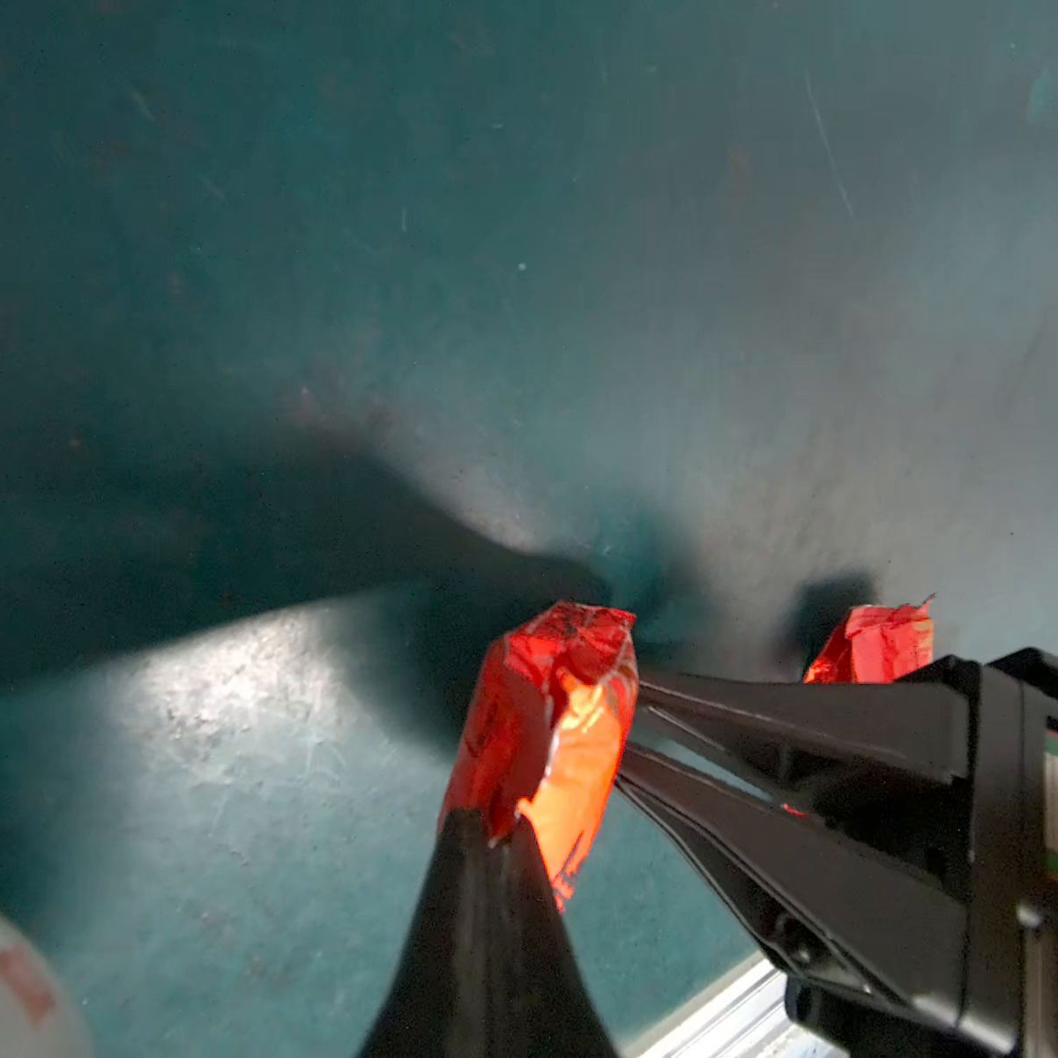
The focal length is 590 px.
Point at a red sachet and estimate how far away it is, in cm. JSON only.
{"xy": [548, 721], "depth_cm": 9.2}
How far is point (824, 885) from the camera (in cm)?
12.6
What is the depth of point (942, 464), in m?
0.23
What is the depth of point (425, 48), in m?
0.10
